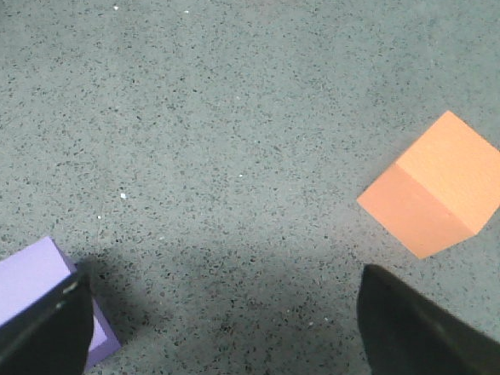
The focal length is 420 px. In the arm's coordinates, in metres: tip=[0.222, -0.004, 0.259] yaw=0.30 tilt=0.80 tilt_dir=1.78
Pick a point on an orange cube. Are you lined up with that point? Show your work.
Orange cube: at (434, 199)
Where the gripper would land if it went straight down: (212, 344)
Offset right in the picture ≈ 0.127 m
Offset up in the picture ≈ 0.074 m
Picture right, in the arm's axes = (cos(yaw), sin(yaw)) = (cos(0.30), sin(0.30)) = (0.955, 0.296)
Picture up, in the arm's axes = (-sin(yaw), cos(yaw)) = (-0.296, 0.955)
Move = offset right × picture right + offset up × picture up = 0.127 × (0.955, 0.296) + 0.074 × (-0.296, 0.955) = (0.099, 0.108) m
New position = tip + move = (0.222, -0.004) + (0.099, 0.108) = (0.321, 0.104) m
Length of the move = √(0.099² + 0.108²) = 0.147 m
Lined up (within 0.02 m)? 0.147 ≥ 0.02, so no
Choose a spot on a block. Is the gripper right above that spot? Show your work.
Block: at (4, 289)
Where the gripper would land if it went straight down: (212, 344)
Offset right in the picture ≈ -0.100 m
Offset up in the picture ≈ 0.021 m
Picture right, in the arm's axes = (cos(yaw), sin(yaw)) = (cos(0.30), sin(0.30)) = (0.955, 0.296)
Picture up, in the arm's axes = (-sin(yaw), cos(yaw)) = (-0.296, 0.955)
Move = offset right × picture right + offset up × picture up = -0.100 × (0.955, 0.296) + 0.021 × (-0.296, 0.955) = (-0.102, -0.010) m
New position = tip + move = (0.222, -0.004) + (-0.102, -0.010) = (0.120, -0.014) m
Length of the move = √((-0.102)² + (-0.010)²) = 0.102 m
Lined up (within 0.02 m)? 0.102 ≥ 0.02, so no
